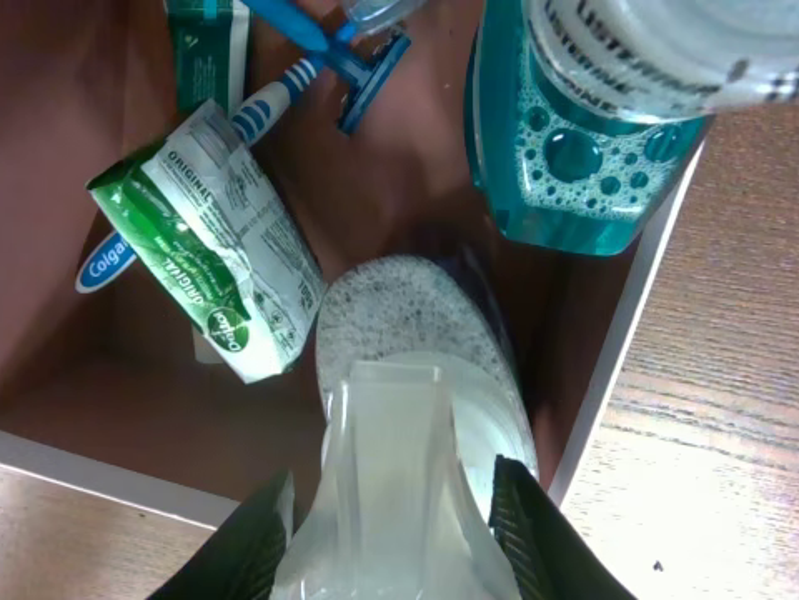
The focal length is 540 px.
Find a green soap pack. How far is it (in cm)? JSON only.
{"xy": [185, 197], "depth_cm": 16.0}
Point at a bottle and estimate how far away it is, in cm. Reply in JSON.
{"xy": [581, 142], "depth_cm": 8.1}
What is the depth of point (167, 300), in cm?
24.4
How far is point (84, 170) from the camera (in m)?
0.208
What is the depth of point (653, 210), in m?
0.088
